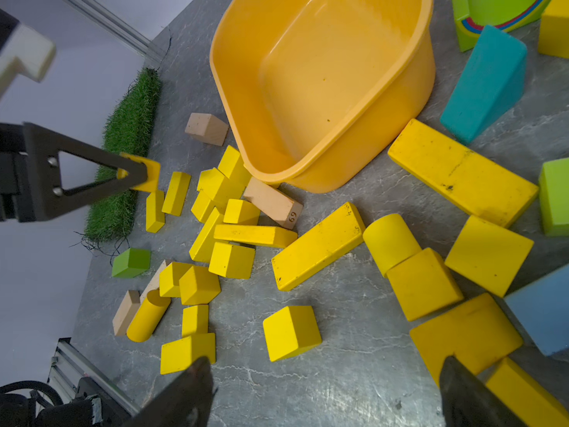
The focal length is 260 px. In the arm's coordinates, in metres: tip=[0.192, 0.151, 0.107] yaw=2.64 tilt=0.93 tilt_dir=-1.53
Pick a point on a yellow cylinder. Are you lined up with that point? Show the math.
Yellow cylinder: pixel (392, 244)
Where the gripper would land if lowered straight down: (408, 347)
Gap right in the image: about 0.004 m
Gap up in the image: about 0.058 m
Image right, in the arm's axes = (cos(yaw), sin(yaw)) = (cos(2.64), sin(2.64)) = (-0.877, 0.481)
Image up, in the arm's axes = (-sin(yaw), cos(yaw)) = (-0.481, -0.877)
Move = gap right * image right + gap up * image up = 0.004 * (-0.877, 0.481) + 0.058 * (-0.481, -0.877) = (-0.031, -0.049) m
New position = tip + move = (0.192, 0.151) + (-0.031, -0.049) = (0.161, 0.102) m
Distance to move = sqrt((-0.031)^2 + (-0.049)^2) = 0.058 m
Lined up (within 0.02 m)? 0.058 >= 0.02, so no
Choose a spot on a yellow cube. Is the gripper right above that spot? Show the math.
Yellow cube: pixel (292, 329)
Where the gripper would land if lowered straight down: (408, 347)
Gap right in the image: about -0.075 m
Gap up in the image: about 0.009 m
Image right, in the arm's axes = (cos(yaw), sin(yaw)) = (cos(2.64), sin(2.64)) = (-0.877, 0.481)
Image up, in the arm's axes = (-sin(yaw), cos(yaw)) = (-0.481, -0.877)
Move = gap right * image right + gap up * image up = -0.075 * (-0.877, 0.481) + 0.009 * (-0.481, -0.877) = (0.061, -0.044) m
New position = tip + move = (0.192, 0.151) + (0.061, -0.044) = (0.253, 0.107) m
Distance to move = sqrt(0.061^2 + (-0.044)^2) = 0.075 m
Lined up (within 0.02 m)? 0.075 >= 0.02, so no
